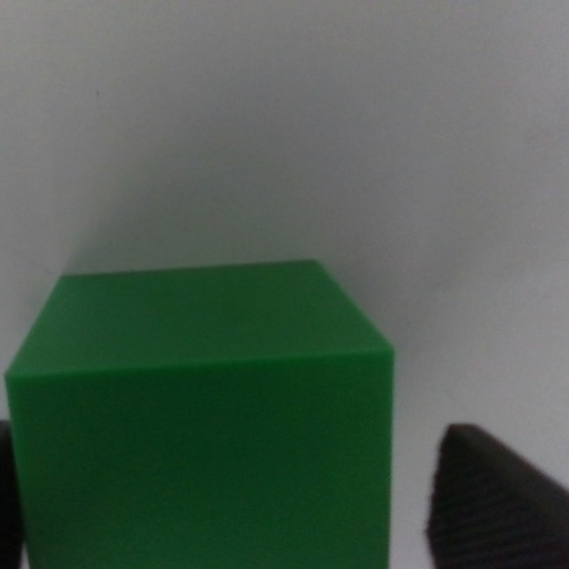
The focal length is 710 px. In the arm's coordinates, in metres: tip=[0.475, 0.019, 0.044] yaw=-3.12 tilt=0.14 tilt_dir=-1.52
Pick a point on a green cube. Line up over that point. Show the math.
Green cube: at (201, 376)
Going straight down, the gripper lands at: (232, 475)
Gap right in the picture ≈ -0.005 m
Gap up in the picture ≈ 0.024 m
Picture right, in the arm's axes = (cos(yaw), sin(yaw)) = (cos(-3.12), sin(-3.12)) = (-1.000, -0.022)
Picture up, in the arm's axes = (-sin(yaw), cos(yaw)) = (0.022, -1.000)
Move = gap right × picture right + gap up × picture up = -0.005 × (-1.000, -0.022) + 0.024 × (0.022, -1.000) = (0.006, -0.024) m
New position = tip + move = (0.475, 0.019) + (0.006, -0.024) = (0.481, -0.005) m
Length of the move = √(0.006² + (-0.024)²) = 0.025 m
Lined up before the move (within 0.02 m)? 0.025 ≥ 0.02, so no
